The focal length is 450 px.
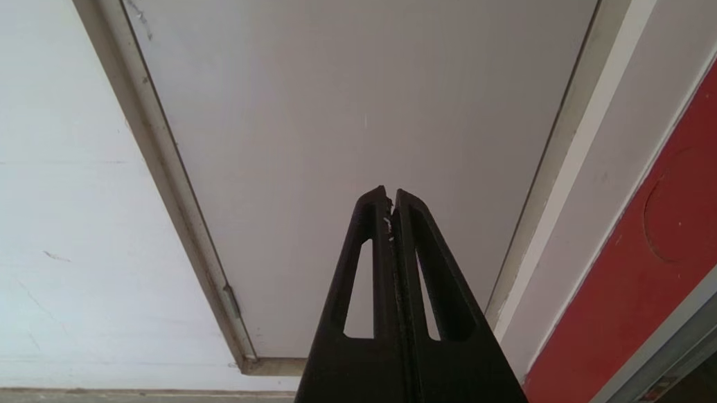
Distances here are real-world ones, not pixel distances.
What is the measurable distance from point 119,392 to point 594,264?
118.1cm

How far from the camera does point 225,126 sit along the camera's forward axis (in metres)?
0.599

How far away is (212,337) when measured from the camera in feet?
3.103

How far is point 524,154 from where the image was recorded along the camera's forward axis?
0.634 m

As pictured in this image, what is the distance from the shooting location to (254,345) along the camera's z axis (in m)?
1.034

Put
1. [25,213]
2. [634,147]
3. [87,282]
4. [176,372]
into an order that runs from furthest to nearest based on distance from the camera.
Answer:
[176,372] → [87,282] → [25,213] → [634,147]

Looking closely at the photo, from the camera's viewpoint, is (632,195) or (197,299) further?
(197,299)

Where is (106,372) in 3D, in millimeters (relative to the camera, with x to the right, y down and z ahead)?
(-626, 425, 1085)

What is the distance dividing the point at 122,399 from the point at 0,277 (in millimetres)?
539

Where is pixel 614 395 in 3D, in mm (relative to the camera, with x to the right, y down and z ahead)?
(391, 295, 673)

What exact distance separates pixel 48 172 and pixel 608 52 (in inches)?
29.02

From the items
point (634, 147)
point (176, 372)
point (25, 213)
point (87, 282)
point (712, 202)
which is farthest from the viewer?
point (176, 372)

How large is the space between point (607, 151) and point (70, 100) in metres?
0.672

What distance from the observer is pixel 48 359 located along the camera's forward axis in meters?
1.042

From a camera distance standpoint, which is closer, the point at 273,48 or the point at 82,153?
the point at 273,48

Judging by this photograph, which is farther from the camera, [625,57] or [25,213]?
[25,213]

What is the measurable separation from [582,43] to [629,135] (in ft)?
0.437

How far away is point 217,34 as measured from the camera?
0.512 meters

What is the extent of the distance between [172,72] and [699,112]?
1.999 ft

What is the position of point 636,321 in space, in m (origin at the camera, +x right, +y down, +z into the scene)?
(0.384, 0.166, 0.614)

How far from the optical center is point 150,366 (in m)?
1.060

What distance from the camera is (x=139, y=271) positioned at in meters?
0.783

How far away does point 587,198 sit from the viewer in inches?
25.31
